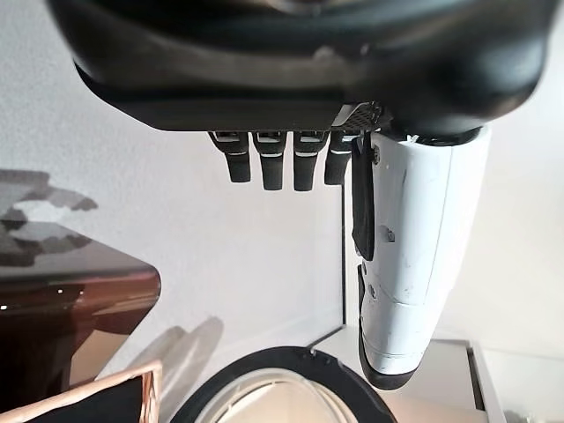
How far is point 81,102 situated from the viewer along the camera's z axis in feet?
1.866

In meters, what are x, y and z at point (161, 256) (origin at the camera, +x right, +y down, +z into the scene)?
(-0.319, 0.123, 0.719)

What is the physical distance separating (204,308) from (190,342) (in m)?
0.092

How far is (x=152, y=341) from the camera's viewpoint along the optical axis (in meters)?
0.703

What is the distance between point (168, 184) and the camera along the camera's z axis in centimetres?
72.8

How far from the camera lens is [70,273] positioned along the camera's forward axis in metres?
0.277

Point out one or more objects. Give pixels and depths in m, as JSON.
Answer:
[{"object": "box", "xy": [62, 308], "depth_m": 0.261}]

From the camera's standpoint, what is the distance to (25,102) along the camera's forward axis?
0.499 m

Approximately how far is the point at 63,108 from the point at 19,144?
10.0cm

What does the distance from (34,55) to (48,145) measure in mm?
160

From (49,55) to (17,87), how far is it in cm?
8.7

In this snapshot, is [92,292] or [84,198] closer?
[92,292]

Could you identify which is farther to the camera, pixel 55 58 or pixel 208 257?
pixel 208 257

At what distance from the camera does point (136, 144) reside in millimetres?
658

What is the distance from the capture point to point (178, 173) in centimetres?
75.0

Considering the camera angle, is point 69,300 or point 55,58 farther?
point 55,58

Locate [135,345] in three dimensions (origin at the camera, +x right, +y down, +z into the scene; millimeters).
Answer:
(-360, 321, 671)

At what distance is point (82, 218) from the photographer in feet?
1.891
